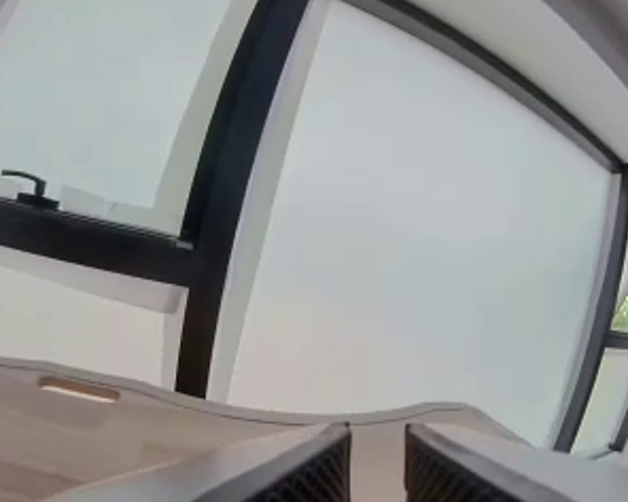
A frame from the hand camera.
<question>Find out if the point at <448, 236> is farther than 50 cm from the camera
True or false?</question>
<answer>True</answer>
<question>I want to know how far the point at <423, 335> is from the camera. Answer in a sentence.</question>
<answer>The camera is 95.6 cm from the point at <423, 335>.</answer>
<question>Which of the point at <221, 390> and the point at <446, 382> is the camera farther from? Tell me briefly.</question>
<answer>The point at <446, 382>, I'd say.</answer>
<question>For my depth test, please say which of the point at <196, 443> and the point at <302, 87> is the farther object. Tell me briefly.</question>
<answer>The point at <302, 87>, by depth.</answer>
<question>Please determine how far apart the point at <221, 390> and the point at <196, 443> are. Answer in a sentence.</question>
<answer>The distance is about 52.5 cm.</answer>
